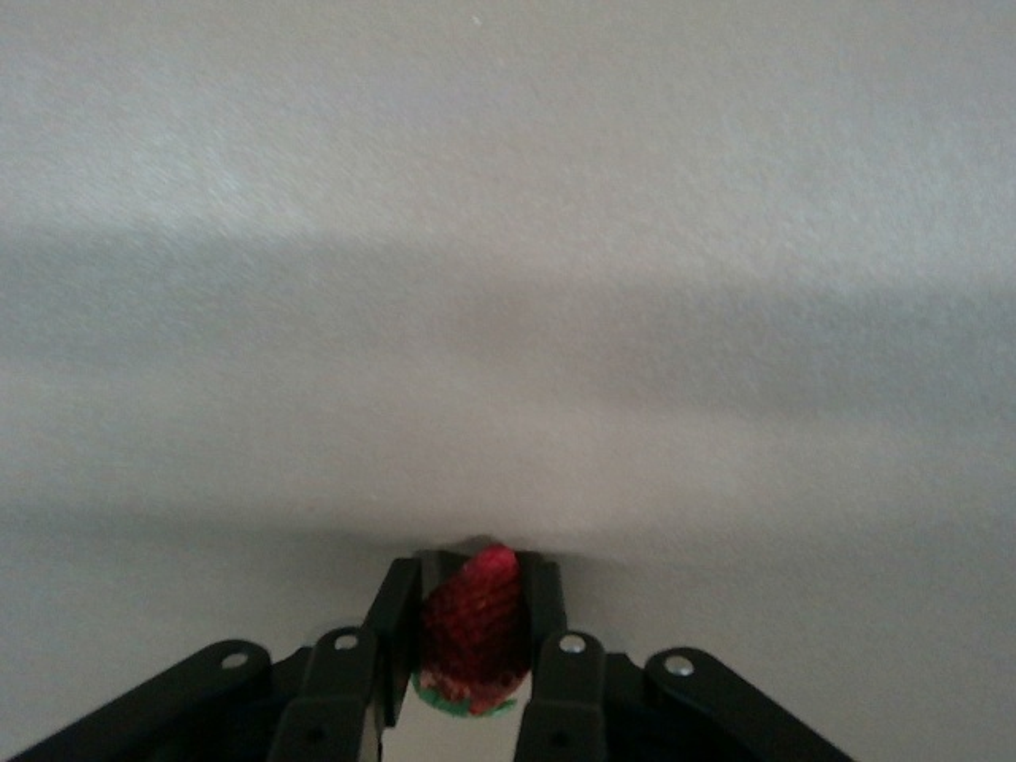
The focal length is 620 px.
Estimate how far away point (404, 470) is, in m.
0.15
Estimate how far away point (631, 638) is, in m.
0.16
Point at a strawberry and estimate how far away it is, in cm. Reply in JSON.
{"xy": [472, 623], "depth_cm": 13.6}
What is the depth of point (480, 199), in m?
0.14
